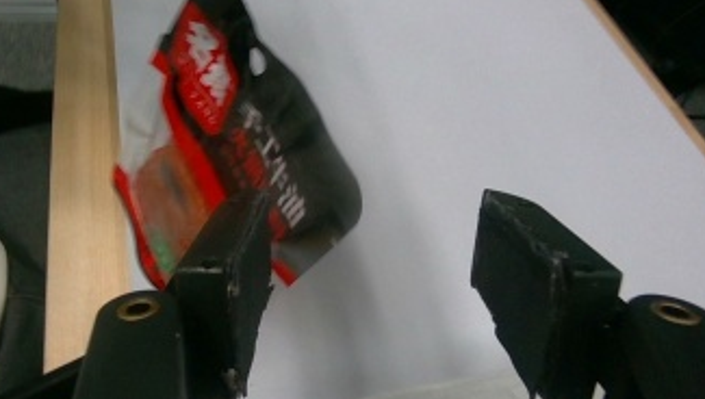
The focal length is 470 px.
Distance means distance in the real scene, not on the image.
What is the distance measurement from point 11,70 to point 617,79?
1253 millimetres

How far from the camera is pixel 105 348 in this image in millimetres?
59

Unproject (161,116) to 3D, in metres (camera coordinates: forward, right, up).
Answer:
(0.176, -0.073, 0.032)

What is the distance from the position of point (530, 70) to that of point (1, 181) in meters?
0.469

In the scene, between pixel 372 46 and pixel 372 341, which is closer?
pixel 372 341

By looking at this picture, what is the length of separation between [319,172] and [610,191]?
35.3cm

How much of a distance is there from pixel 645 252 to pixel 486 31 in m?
0.253

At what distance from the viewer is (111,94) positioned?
368 millimetres

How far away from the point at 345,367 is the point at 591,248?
226 millimetres

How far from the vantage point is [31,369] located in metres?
0.278

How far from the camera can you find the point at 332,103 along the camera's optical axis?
1.280 ft

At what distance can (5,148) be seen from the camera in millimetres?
367

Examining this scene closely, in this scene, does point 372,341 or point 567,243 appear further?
point 372,341

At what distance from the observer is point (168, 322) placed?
6.5 centimetres

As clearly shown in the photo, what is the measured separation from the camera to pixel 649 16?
145.2 centimetres

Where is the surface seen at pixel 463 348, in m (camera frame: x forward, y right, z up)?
(0.302, 0.070, -0.095)

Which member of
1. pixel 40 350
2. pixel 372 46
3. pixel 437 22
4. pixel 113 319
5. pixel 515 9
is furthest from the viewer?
pixel 515 9

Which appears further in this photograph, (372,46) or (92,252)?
(372,46)

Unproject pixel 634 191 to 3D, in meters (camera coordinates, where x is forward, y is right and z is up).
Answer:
(0.408, 0.236, 0.006)

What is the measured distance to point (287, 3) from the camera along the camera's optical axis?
44.4 cm

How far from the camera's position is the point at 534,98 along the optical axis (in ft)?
1.459

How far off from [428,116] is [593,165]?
0.486 ft

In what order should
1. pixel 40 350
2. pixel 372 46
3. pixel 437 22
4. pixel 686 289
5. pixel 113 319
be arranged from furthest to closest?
pixel 437 22, pixel 372 46, pixel 686 289, pixel 40 350, pixel 113 319
